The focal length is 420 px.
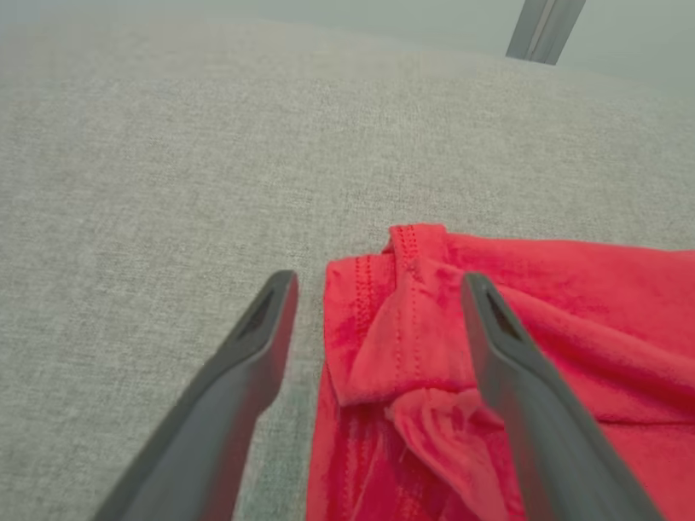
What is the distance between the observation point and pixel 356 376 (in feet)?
0.382

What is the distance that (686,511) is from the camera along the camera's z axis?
0.392 feet

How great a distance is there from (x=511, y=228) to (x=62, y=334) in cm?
18.7

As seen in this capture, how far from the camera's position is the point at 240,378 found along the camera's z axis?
0.245ft

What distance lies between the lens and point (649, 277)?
15.9 centimetres

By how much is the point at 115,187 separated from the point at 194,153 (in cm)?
3.9

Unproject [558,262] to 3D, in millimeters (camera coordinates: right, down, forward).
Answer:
(82, 1, 157)

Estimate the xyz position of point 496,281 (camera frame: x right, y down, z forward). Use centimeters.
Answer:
(5.5, 0.8, 15.2)

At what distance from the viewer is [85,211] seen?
0.183m

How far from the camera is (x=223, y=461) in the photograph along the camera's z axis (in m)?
0.066

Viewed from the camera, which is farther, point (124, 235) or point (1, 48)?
point (1, 48)

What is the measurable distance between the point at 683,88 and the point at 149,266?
789 mm

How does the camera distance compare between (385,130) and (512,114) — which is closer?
(385,130)

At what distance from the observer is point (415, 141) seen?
227 mm

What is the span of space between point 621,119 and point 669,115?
0.169 feet

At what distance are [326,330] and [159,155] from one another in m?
0.131

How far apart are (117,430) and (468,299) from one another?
11.5 cm

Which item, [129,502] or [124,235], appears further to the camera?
[124,235]

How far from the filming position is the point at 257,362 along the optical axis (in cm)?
7.8

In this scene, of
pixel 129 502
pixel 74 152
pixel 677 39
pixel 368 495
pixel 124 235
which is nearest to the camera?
pixel 129 502

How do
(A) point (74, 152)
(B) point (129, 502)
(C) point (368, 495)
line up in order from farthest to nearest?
(A) point (74, 152)
(C) point (368, 495)
(B) point (129, 502)

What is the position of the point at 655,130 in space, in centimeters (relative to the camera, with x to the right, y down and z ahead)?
(20.8, -8.9, 26.7)

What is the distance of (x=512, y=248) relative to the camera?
15.9 cm
